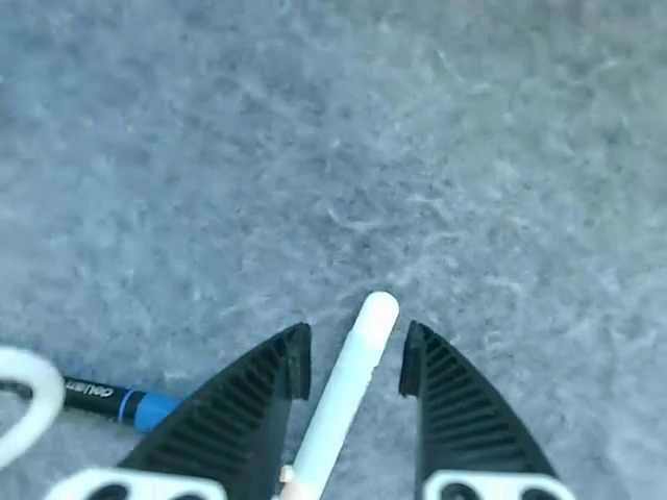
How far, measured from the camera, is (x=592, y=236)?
0.144m

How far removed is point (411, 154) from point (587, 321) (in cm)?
7.5

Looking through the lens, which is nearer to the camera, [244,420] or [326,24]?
[244,420]

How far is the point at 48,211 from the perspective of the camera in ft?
0.511

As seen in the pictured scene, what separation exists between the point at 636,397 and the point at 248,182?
0.138m

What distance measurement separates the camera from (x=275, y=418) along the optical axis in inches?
4.09

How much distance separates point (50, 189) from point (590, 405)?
0.186 meters

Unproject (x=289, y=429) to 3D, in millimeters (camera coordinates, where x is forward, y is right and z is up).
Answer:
(153, -19, -58)

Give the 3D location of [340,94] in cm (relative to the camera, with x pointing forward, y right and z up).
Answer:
(14.8, -0.2, 4.9)

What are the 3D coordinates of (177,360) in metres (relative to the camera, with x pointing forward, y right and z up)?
(0.155, -0.056, -0.036)

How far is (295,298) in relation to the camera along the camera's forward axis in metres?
0.151

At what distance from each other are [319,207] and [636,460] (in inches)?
4.99

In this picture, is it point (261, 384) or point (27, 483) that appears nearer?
point (261, 384)

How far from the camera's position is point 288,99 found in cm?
14.9

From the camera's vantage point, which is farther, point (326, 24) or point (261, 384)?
point (326, 24)

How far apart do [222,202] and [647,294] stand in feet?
0.444

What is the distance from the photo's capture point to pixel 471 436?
0.088m

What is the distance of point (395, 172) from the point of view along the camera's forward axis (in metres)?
0.148

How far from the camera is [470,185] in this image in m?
0.146

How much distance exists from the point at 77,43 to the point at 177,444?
0.136 meters

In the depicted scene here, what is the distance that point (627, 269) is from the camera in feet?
0.472
